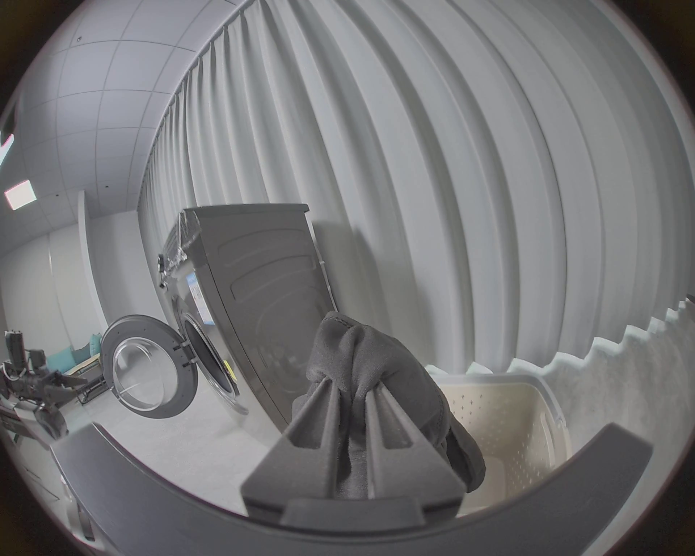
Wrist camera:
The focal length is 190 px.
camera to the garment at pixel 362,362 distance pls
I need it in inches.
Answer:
around 3.4 inches
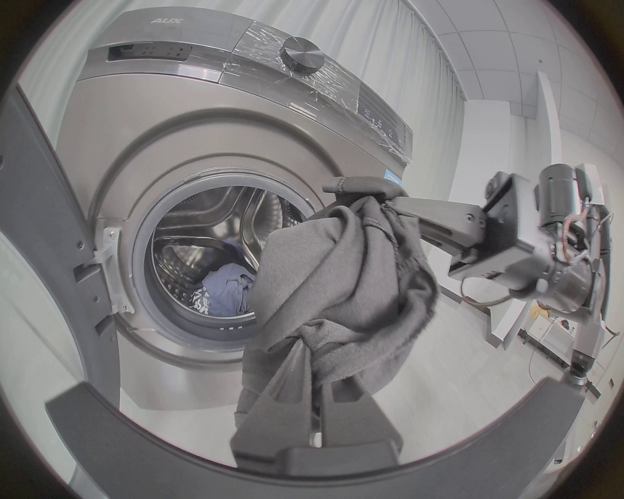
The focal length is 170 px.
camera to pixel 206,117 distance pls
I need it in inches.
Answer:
around 5.6 inches
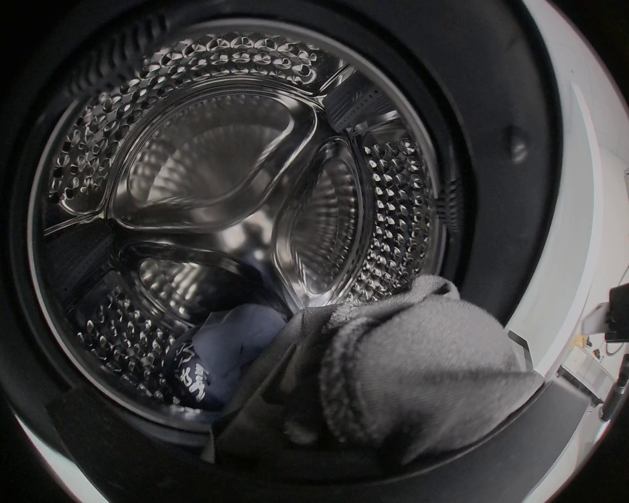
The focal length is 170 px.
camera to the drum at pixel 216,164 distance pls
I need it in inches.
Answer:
around 8.7 inches
